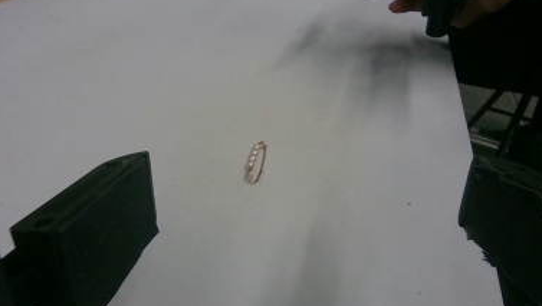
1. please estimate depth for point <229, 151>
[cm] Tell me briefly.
The camera depth at point <229, 151> is 23 centimetres.
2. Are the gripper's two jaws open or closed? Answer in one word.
Open
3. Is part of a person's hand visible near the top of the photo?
Yes, part of a hand can be seen near the top right corner.
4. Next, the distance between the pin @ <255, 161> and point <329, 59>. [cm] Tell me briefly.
The pin @ <255, 161> and point <329, 59> are 17 centimetres apart.
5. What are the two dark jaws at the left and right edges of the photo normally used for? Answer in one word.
Gripping
